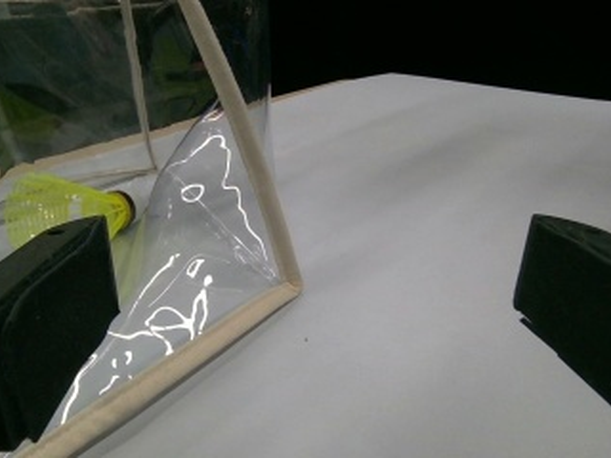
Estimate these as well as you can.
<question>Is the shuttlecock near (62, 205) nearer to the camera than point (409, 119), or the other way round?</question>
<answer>shuttlecock near (62, 205)</answer>
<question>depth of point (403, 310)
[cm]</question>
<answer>21.5</answer>
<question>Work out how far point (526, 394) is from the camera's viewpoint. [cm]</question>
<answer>17.1</answer>
